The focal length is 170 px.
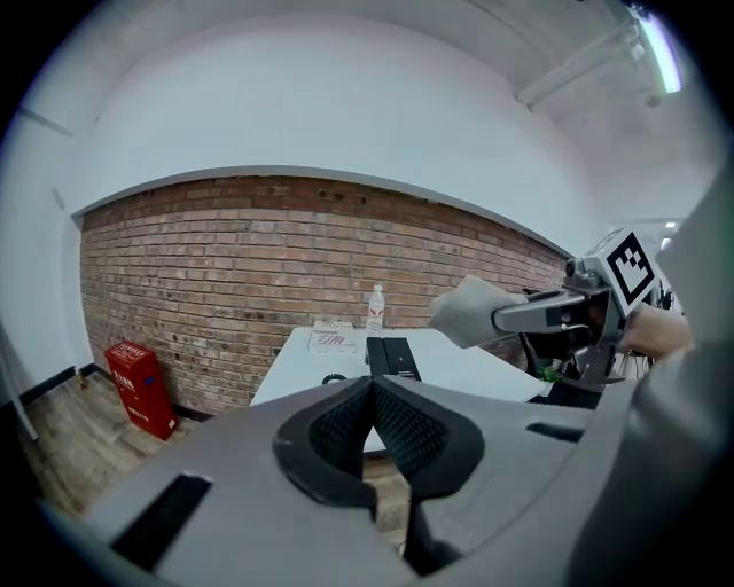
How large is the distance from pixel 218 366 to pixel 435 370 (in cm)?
105.3

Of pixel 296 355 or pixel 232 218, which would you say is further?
pixel 232 218

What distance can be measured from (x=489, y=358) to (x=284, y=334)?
90.1 centimetres

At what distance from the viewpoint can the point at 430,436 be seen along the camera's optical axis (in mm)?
54

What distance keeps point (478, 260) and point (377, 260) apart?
63.8 cm

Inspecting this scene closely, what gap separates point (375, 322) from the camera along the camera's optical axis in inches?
28.49

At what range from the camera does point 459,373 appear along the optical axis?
0.486 meters

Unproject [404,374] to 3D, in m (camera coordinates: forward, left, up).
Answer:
(0.385, -0.085, -0.195)

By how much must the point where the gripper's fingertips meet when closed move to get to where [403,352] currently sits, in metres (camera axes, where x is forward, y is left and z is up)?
(0.335, -0.084, -0.108)

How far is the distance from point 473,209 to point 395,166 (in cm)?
48.1

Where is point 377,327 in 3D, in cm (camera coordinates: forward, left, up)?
(73.0, -4.0, -14.9)

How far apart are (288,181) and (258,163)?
0.173m

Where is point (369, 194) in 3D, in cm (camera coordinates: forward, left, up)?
(77.2, -0.6, 47.6)

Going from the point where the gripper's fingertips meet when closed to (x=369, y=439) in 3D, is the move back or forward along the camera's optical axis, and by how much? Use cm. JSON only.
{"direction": "forward", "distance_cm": 14.4}

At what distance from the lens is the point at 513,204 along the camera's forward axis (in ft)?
2.581

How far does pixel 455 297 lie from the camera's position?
0.202m

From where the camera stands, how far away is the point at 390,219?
80.8 cm

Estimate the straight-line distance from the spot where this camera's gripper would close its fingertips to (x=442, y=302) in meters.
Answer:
0.138

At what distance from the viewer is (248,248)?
2.274 feet

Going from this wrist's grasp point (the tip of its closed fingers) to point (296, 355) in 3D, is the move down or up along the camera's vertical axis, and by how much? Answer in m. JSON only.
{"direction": "down", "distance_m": 0.152}

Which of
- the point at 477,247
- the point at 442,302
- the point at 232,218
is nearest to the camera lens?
the point at 442,302

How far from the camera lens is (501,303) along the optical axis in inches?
7.09

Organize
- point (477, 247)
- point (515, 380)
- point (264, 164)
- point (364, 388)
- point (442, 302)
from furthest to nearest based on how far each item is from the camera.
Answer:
point (477, 247) → point (264, 164) → point (515, 380) → point (442, 302) → point (364, 388)

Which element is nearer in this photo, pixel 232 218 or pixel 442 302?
pixel 442 302

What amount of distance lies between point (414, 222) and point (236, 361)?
1169 mm

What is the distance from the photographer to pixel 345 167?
0.602 meters

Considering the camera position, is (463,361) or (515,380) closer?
(515,380)
